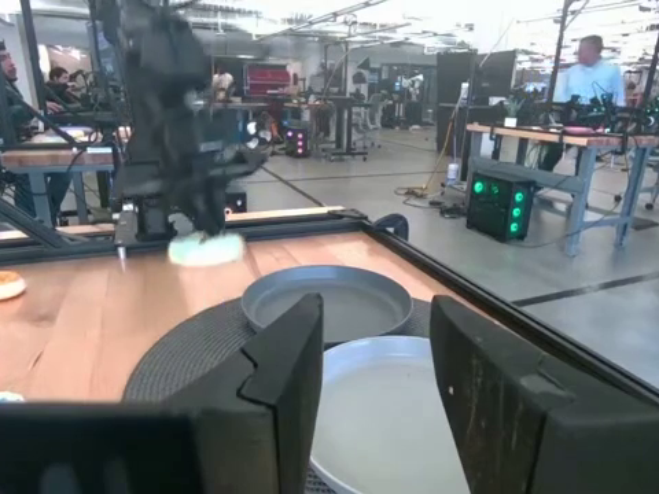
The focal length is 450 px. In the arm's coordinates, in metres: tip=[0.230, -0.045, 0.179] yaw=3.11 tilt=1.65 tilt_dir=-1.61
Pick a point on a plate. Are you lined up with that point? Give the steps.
Plate: at (385, 450)
Where the gripper would land if lowered vertically: below the picture
Offset right in the picture ≈ 0.028 m
Offset up in the picture ≈ 0.165 m
Picture right, in the arm's axes = (cos(yaw), sin(yaw)) = (cos(3.11), sin(3.11)) = (-1.000, 0.032)
Picture up, in the arm's axes = (-sin(yaw), cos(yaw)) = (-0.032, -1.000)
Move = offset right * picture right + offset up * picture up = 0.028 * (-1.000, 0.032) + 0.165 * (-0.032, -1.000) = (-0.033, -0.164) m
Target = tip + move = (0.230, -0.045) + (-0.033, -0.164) = (0.197, -0.209) m
Length of the move = sqrt((-0.033)^2 + (-0.164)^2) = 0.167 m
Lined up (within 0.02 m)? 0.167 >= 0.02, so no
